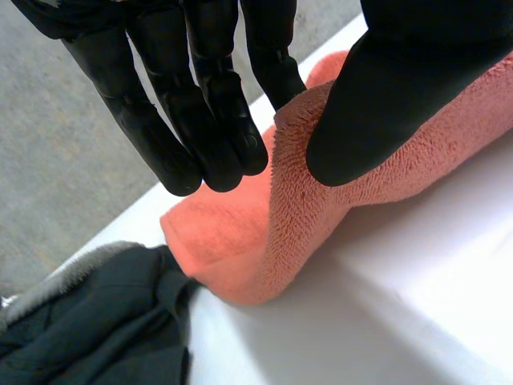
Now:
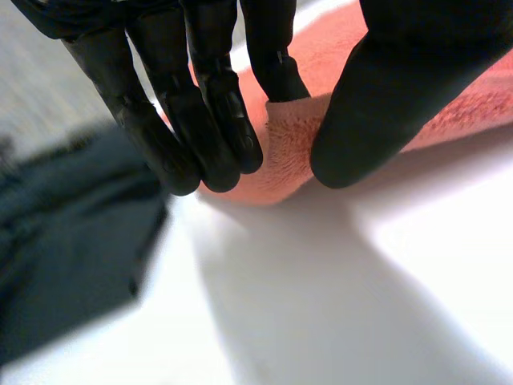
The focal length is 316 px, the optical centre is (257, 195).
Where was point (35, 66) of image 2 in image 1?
[13, 190]
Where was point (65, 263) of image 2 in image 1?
out of view
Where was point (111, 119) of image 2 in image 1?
[107, 248]
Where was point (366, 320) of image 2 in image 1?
out of view
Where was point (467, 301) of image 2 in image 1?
out of view
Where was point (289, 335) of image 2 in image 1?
out of view
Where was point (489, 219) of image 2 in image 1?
out of view
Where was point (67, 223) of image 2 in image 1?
out of view
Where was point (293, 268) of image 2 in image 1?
out of view
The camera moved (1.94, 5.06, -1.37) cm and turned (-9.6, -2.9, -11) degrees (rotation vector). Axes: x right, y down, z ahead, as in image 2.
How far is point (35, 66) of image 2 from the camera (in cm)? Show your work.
Same point in image 1: (13, 190)
Lens distortion: small
Without the rotation = (13, 190) rotated by (9.6, 2.9, 11) degrees = (41, 93)
Parallax in y = 93 - 66 = 27 px
Pixels from centre = 93 - 195 = -102 px
Depth = (focal length * move down - pixels from centre * move ahead) / parallax = (316 * 5.06 - (-102) * (-1.37)) / 27 = (1598.96 - 139.74) / 27 = 1459.22 / 27 = 54.0 cm
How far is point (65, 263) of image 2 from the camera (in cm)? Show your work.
Same point in image 1: out of view, so can't triangulate
Depth by eye ≈ 23.1 cm
